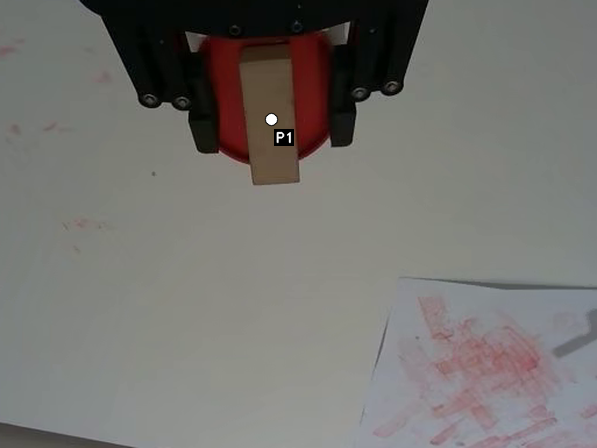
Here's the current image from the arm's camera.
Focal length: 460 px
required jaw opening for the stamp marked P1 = 1.6cm
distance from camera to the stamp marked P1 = 15.5cm
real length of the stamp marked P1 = 4.6cm
